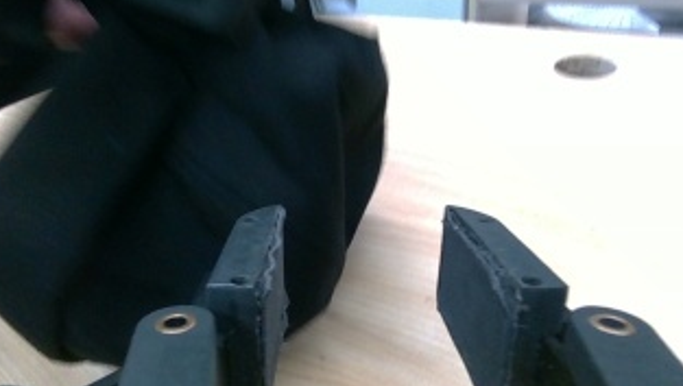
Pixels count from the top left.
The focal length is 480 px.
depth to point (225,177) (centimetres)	16
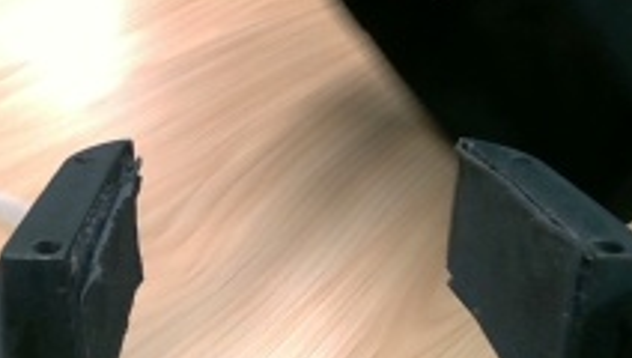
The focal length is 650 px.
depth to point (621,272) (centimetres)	7
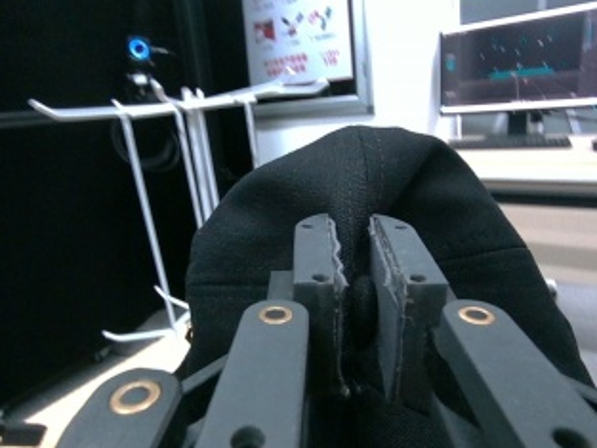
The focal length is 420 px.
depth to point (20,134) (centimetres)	120
